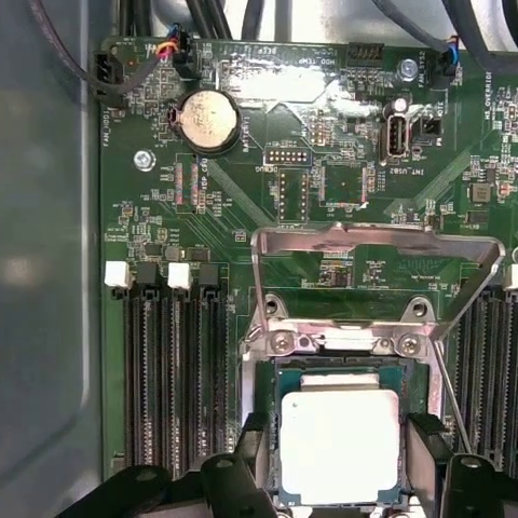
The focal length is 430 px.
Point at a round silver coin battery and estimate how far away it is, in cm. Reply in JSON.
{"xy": [208, 120], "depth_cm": 14.9}
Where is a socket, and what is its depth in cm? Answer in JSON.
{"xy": [380, 239], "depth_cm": 16.0}
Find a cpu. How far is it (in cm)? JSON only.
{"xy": [339, 442], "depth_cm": 15.3}
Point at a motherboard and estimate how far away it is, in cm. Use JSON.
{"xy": [326, 183], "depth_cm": 15.8}
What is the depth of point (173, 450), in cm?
16.0
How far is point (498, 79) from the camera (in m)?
0.158
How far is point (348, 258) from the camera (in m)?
0.160
